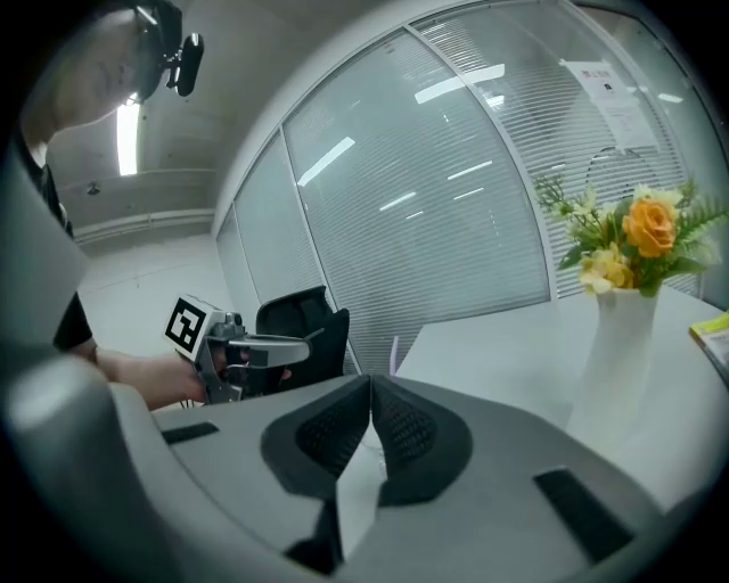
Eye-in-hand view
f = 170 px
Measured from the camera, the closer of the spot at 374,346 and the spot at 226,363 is the spot at 226,363.
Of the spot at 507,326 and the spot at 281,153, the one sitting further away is the spot at 281,153.
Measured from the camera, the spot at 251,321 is 1967 millimeters away.
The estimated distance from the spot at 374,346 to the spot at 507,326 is 713 millimeters.
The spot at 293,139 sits 938 millimeters from the camera.
